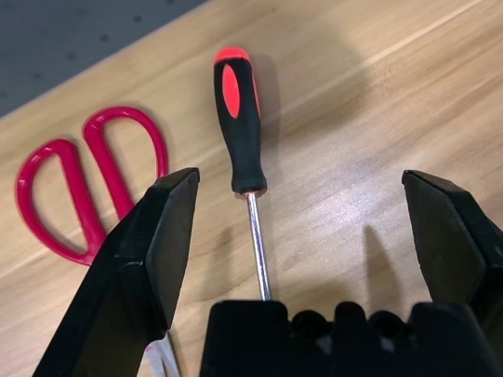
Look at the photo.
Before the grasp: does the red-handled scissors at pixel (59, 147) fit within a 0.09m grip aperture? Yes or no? yes
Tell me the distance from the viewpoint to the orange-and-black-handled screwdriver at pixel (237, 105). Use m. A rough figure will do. It's roughly 0.21m from the lens.
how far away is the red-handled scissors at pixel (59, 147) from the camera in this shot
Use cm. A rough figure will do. Looks like 23cm.
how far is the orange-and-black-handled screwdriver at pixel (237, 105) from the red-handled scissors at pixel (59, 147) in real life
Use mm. Looks like 116mm.
